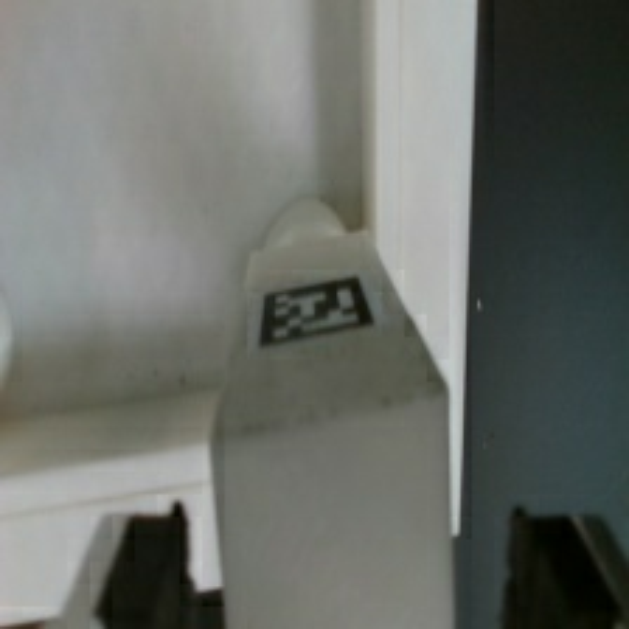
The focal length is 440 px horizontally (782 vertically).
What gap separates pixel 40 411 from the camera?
0.487 ft

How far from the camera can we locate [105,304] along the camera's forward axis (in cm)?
14.6

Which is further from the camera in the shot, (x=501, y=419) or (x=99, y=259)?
(x=501, y=419)

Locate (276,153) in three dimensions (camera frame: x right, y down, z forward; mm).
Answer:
(-14, -28, 143)

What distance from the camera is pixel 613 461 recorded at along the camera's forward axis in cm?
18.0

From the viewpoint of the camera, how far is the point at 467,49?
11.9 cm

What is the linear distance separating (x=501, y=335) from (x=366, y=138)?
7.0 centimetres

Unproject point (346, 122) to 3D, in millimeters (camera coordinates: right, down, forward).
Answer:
(9, -34, 144)

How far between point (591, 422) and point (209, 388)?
0.485 feet

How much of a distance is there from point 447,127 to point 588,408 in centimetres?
10.1

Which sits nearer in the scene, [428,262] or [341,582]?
[341,582]

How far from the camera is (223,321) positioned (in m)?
0.150

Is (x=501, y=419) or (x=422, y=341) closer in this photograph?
(x=422, y=341)

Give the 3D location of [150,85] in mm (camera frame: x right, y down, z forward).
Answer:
(-52, -39, 136)

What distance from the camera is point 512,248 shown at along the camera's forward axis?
161 millimetres

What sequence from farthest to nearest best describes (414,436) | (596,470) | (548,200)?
(596,470)
(548,200)
(414,436)

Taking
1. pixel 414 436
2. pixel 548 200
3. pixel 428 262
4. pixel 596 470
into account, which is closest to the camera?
pixel 414 436

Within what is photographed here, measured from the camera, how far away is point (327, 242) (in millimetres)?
113

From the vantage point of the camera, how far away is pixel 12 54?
131mm

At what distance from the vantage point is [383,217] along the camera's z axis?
0.124 meters

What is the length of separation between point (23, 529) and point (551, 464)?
18.5cm

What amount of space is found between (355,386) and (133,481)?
0.094m

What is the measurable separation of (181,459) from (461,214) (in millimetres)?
91
